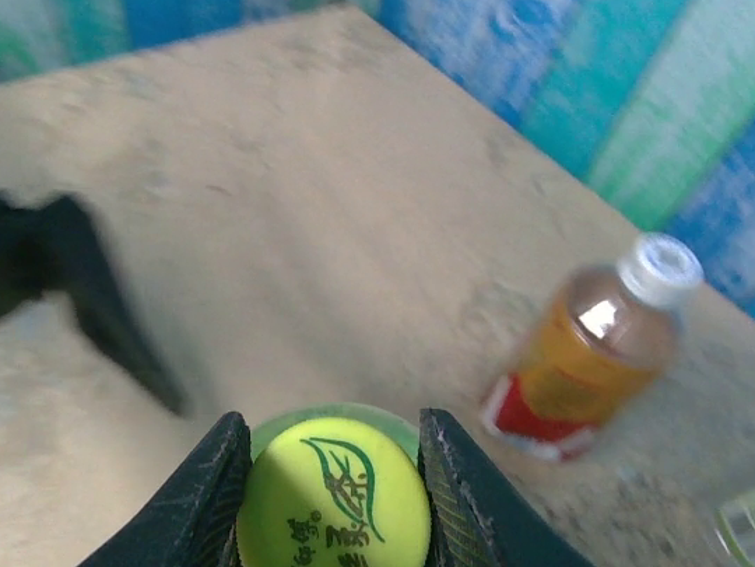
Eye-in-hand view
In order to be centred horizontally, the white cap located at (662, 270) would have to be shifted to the left.
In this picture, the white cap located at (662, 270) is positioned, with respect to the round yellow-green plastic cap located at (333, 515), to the right.
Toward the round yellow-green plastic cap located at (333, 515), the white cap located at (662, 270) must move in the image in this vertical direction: down.
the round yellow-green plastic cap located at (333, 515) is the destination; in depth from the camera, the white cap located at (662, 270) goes closer
